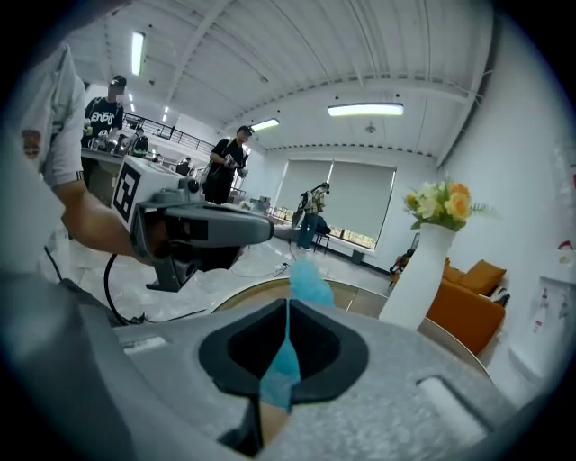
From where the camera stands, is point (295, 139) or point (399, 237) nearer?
point (399, 237)

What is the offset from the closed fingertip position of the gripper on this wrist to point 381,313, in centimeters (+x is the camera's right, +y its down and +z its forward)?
(22.9, 14.9, 15.5)

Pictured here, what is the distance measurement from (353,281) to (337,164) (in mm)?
3285

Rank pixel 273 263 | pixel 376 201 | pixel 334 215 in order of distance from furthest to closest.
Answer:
1. pixel 334 215
2. pixel 376 201
3. pixel 273 263

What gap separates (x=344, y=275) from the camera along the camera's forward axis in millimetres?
2277

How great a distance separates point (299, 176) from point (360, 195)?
207.7 centimetres

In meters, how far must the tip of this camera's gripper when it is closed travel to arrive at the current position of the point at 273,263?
1.710

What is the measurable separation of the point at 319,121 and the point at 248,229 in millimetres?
3687

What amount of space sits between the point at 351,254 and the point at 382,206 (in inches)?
57.05

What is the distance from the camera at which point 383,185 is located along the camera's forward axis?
2973mm

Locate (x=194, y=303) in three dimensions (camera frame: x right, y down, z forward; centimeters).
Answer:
(-56.3, 43.7, 65.5)

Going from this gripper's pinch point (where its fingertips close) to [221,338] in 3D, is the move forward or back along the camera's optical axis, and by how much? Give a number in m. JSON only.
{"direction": "back", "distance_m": 0.055}

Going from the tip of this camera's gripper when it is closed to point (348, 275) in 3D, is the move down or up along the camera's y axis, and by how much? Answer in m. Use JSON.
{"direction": "down", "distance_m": 0.772}

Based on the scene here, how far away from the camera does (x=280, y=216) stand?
4.695m

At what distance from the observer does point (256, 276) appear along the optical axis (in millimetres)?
1283

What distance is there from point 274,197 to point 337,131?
2.932 metres

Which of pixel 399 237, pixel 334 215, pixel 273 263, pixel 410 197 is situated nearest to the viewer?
pixel 410 197

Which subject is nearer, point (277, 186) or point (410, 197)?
point (410, 197)

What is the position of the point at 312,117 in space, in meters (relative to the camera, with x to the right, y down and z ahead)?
(0.537, -2.604, 2.568)

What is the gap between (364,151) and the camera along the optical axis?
309.4 centimetres

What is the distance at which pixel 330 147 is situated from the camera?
142.94 inches

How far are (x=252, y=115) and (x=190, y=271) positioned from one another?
12.995ft

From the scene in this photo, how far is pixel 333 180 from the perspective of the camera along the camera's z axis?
375.7cm

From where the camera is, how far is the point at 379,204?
3041 mm

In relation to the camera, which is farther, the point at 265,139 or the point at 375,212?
the point at 265,139

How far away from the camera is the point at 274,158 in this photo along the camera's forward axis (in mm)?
4862

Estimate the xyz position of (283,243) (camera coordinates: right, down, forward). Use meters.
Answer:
(-0.143, 0.293, 3.051)
